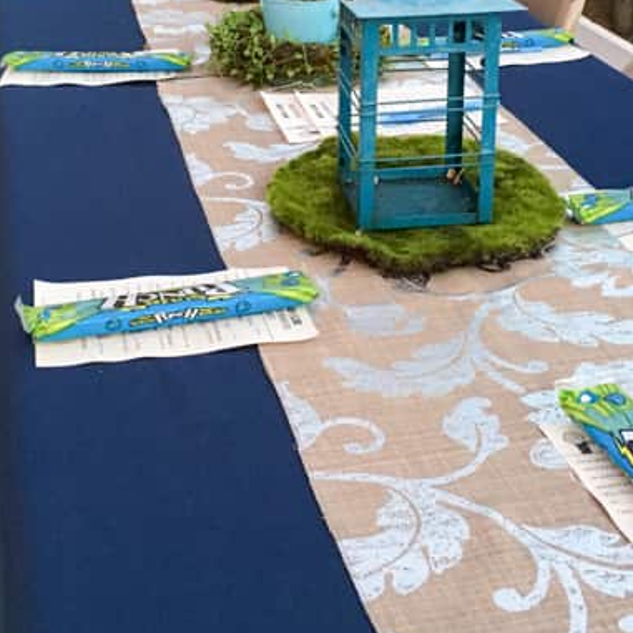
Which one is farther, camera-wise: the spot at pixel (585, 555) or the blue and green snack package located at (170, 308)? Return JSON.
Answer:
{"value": "blue and green snack package located at (170, 308)"}
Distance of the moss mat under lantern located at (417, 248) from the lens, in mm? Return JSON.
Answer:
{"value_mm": 1806}
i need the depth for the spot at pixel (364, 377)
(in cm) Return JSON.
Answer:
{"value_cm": 163.1}
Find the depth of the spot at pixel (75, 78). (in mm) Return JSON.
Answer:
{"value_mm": 2320}
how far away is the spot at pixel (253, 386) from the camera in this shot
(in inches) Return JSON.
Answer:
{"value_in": 63.8}
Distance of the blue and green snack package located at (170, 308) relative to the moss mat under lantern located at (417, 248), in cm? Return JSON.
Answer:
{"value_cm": 24.7}
